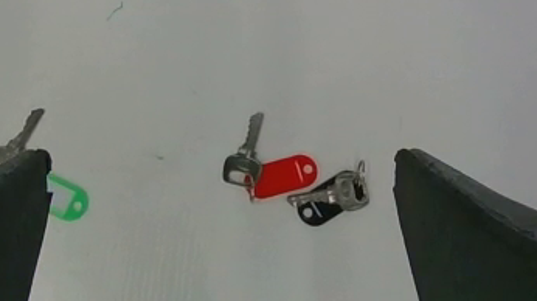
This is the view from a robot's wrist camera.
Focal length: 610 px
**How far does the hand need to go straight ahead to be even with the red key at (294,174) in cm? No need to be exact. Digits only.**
13

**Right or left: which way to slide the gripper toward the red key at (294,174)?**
right

